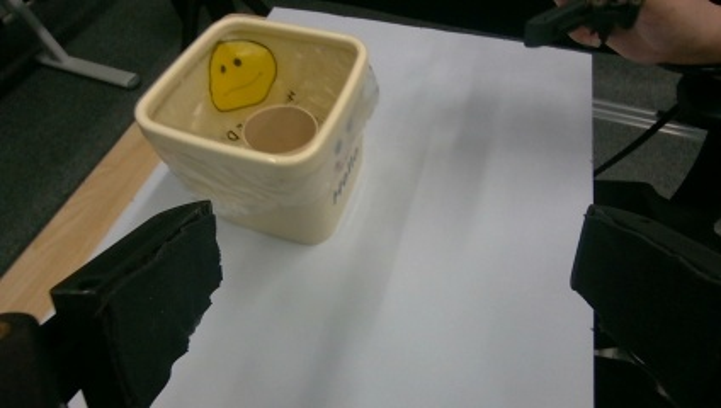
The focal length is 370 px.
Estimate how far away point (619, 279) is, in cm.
7.6
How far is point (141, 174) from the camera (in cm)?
47.3
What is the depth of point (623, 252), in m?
0.07
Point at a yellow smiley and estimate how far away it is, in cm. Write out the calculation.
Pixel: (244, 68)
Endpoints: (243, 41), (243, 106)
Span in pixels = 106 - 41 = 65 px
Physical span ~ 6.4 cm
Depth = focal length * physical span / span in pixels = 370 * 6.4 / 65 = 36.4 cm
